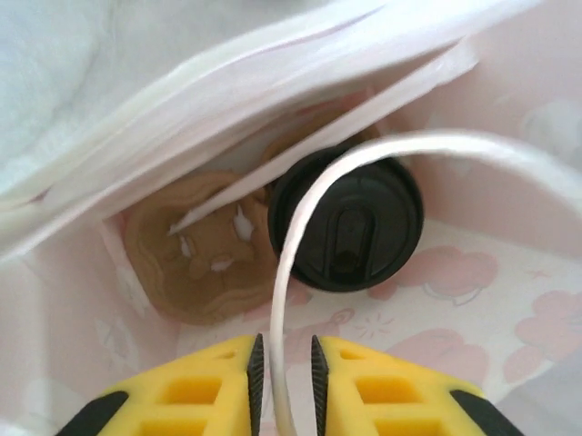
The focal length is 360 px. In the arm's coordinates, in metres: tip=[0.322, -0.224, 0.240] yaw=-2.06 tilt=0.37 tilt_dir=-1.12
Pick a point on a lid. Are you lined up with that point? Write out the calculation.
Lid: at (365, 226)
Spot straight below the gripper: (229, 222)
Gap right in the picture ≈ 0.065 m
Gap up in the picture ≈ 0.014 m
Picture right, in the arm's axes = (cos(yaw), sin(yaw)) = (cos(-2.06), sin(-2.06)) = (-0.470, -0.883)
Picture up, in the arm's axes = (-sin(yaw), cos(yaw)) = (0.883, -0.470)
Move = gap right × picture right + gap up × picture up = 0.065 × (-0.470, -0.883) + 0.014 × (0.883, -0.470) = (-0.018, -0.064) m
Target = tip + move = (0.322, -0.224) + (-0.018, -0.064) = (0.304, -0.288) m
Distance to move = √((-0.018)² + (-0.064)²) = 0.066 m
Lined up (within 0.02 m)? 0.066 ≥ 0.02, so no
